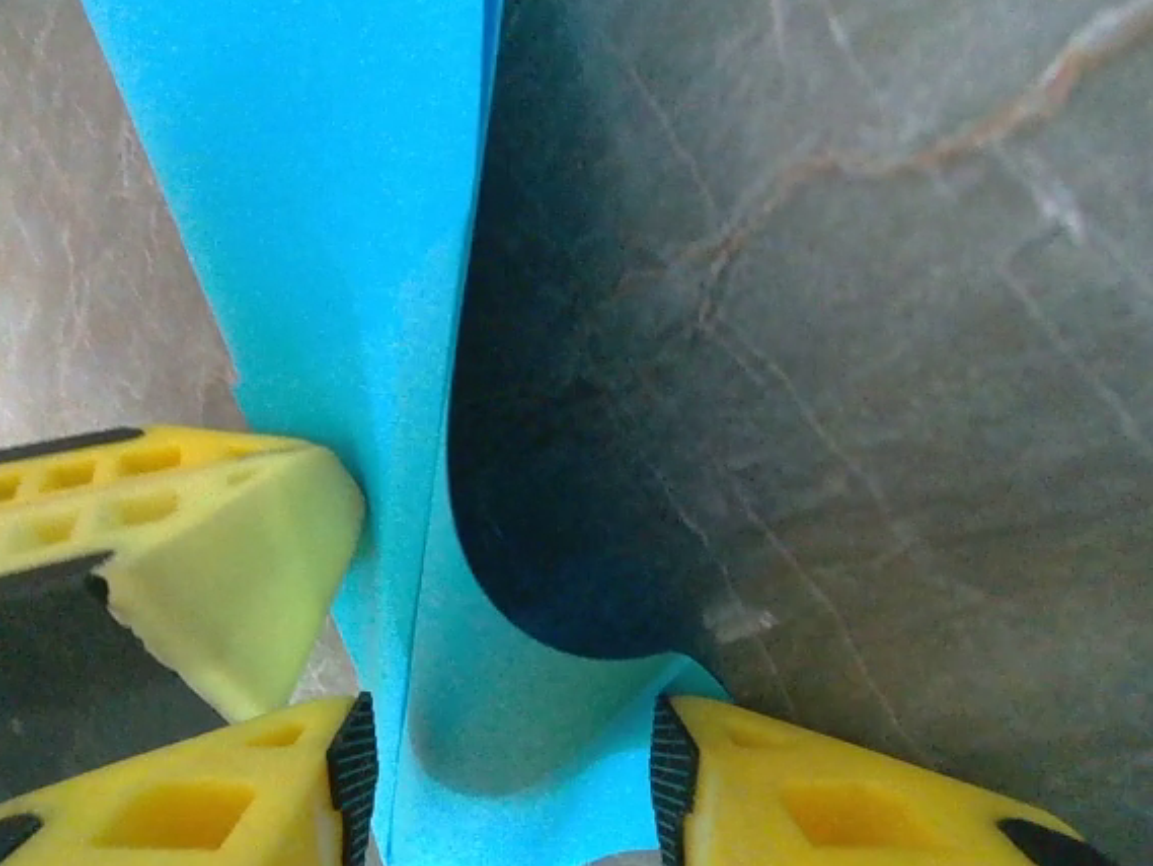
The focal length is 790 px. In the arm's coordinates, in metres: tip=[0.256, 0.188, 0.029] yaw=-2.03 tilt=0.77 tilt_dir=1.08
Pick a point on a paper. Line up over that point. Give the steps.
Paper: at (323, 222)
Spot straight below the gripper: (575, 689)
Offset right in the picture ~ -0.047 m
Offset up in the picture ~ 0.053 m
Picture right, in the arm's axes = (cos(yaw), sin(yaw)) = (cos(-2.03), sin(-2.03)) = (-0.443, -0.896)
Picture up, in the arm's axes = (-sin(yaw), cos(yaw)) = (0.896, -0.443)
Move = offset right * picture right + offset up * picture up = -0.047 * (-0.443, -0.896) + 0.053 * (0.896, -0.443) = (0.068, 0.019) m
Target = tip + move = (0.256, 0.188) + (0.068, 0.019) = (0.324, 0.207) m
Length of the move = sqrt(0.068**2 + 0.019**2) = 0.071 m
Lined up already (within 0.02 m)? 0.071 >= 0.02, so no
